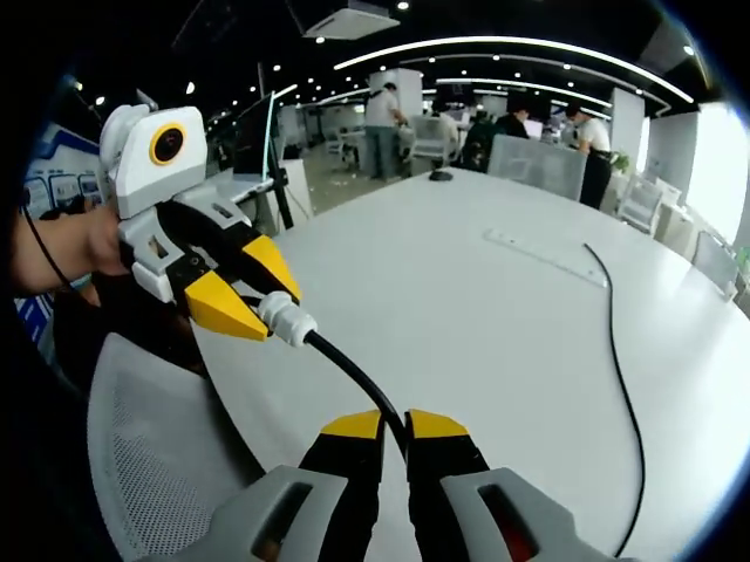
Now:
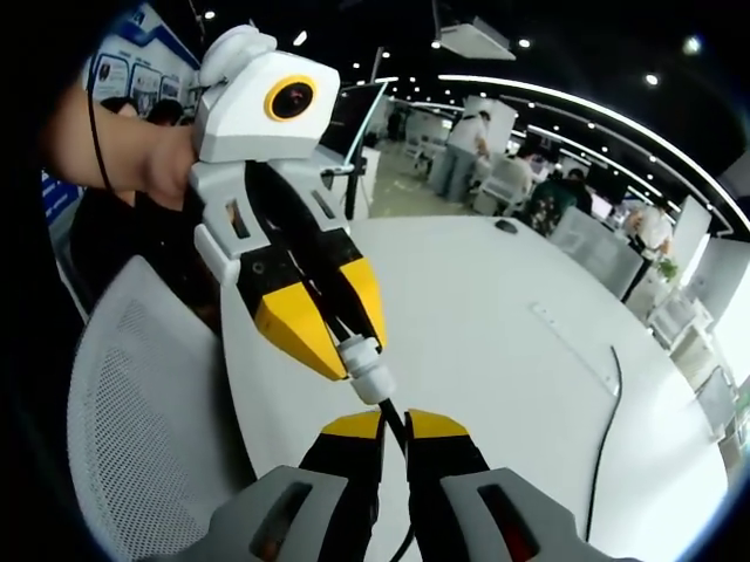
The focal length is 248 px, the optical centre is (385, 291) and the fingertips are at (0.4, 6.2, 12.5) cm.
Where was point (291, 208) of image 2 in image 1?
[197, 224]
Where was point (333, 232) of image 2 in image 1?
[233, 226]
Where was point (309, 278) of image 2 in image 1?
[222, 266]
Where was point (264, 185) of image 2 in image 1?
[174, 217]
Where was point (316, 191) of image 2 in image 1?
[215, 203]
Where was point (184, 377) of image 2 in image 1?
[188, 422]
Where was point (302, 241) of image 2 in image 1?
[211, 243]
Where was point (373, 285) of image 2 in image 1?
[274, 250]
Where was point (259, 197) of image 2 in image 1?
[172, 226]
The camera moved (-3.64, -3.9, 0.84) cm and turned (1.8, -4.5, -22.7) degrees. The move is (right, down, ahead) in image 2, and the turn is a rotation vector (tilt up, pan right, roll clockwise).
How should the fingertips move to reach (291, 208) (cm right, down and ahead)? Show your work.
Same point in image 1: (197, 224)
Lens distortion: too large to triangulate
Depth ≈ 13.3 cm
Right of the camera ≈ -5.6 cm
Down from the camera ≈ -4.8 cm
Offset = (right, down, depth) − fingertips = (-5.6, -4.8, 13.3) − (0.4, 6.2, 12.5) = (-6.0, -11.0, 0.8) cm
Between the fingers? no
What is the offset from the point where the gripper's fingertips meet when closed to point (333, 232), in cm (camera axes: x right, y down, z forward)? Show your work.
Same point in image 1: (233, 226)
Lens distortion: too large to triangulate
Depth ≈ 13.3 cm
Right of the camera ≈ -2.9 cm
Down from the camera ≈ -3.3 cm
Offset = (right, down, depth) − fingertips = (-2.9, -3.3, 13.3) − (0.4, 6.2, 12.5) = (-3.3, -9.5, 0.8) cm
Between the fingers? no
